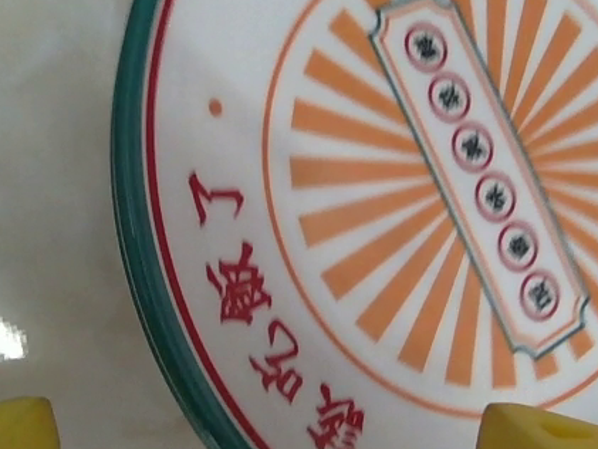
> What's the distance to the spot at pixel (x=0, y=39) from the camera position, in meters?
The spot at pixel (x=0, y=39) sits about 0.119 m away.
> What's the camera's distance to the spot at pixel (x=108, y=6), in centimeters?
It's 12.9 cm away.
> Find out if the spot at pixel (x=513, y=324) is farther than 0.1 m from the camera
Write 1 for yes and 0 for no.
1
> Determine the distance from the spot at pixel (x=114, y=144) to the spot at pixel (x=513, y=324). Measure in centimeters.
Around 11.0 cm.
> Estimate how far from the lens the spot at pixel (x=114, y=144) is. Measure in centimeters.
Approximately 9.9 cm.
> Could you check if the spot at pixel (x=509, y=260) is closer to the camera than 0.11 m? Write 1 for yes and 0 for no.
0
